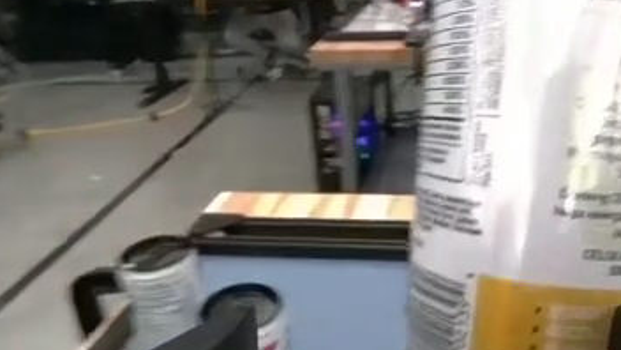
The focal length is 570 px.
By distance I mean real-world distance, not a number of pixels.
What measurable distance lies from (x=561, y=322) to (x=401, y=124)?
2.78 m

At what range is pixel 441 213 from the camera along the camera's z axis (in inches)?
4.47

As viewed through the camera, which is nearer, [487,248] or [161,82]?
[487,248]

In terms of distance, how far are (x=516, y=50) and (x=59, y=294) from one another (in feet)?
7.41

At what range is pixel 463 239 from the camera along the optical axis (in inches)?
4.31

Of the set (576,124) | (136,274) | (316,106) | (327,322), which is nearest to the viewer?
(576,124)

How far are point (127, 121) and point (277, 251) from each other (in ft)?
11.25

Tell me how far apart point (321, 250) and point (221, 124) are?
300.4 cm

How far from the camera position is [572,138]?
3.93 inches

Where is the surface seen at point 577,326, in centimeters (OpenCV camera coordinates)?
(5.0, 2.8, 10.0)

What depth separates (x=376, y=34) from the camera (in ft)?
6.28

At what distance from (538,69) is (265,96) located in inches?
159.27

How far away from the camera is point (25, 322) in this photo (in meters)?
1.98

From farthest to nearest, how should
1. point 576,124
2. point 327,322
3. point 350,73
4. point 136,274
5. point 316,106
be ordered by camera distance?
point 316,106 → point 350,73 → point 327,322 → point 136,274 → point 576,124

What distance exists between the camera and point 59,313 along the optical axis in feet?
6.56

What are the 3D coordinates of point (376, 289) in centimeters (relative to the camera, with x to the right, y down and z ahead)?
(8.5, 14.4, 71.1)

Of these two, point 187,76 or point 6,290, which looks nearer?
point 6,290

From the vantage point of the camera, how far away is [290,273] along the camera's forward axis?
0.77 m

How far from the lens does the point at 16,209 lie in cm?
288.1

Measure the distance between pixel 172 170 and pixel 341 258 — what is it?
2.40 metres

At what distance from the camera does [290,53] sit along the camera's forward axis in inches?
159.54

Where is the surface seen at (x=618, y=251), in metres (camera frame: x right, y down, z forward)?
(0.057, 0.014, 0.099)
